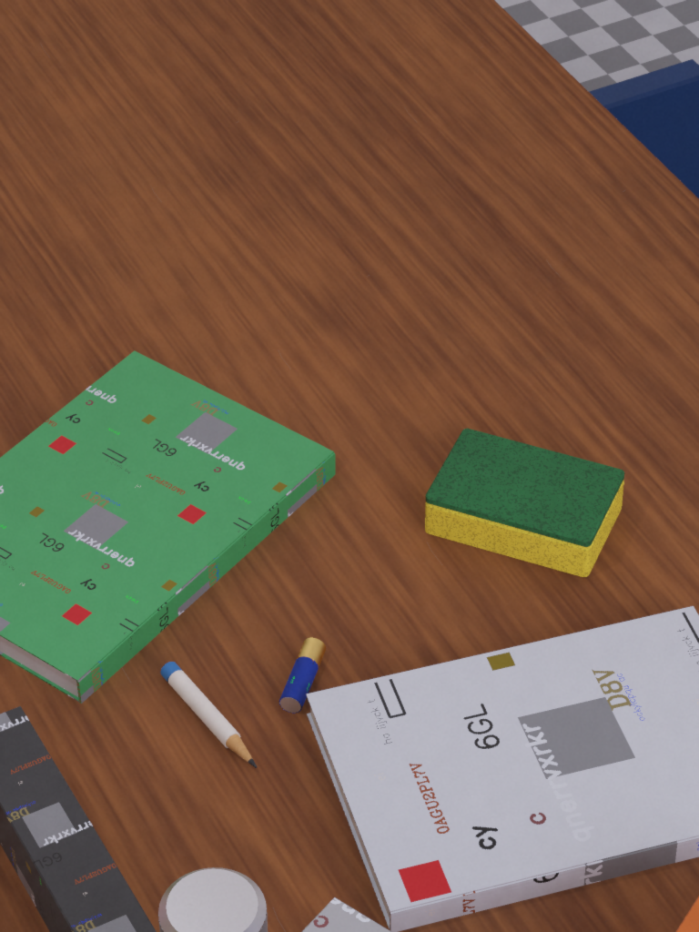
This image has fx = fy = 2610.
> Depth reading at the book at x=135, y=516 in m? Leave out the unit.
1.65
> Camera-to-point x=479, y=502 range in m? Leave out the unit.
1.63
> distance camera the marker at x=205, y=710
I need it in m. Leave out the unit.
1.54
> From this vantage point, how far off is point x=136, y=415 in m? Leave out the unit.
1.72
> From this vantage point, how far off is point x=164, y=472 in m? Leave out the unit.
1.67
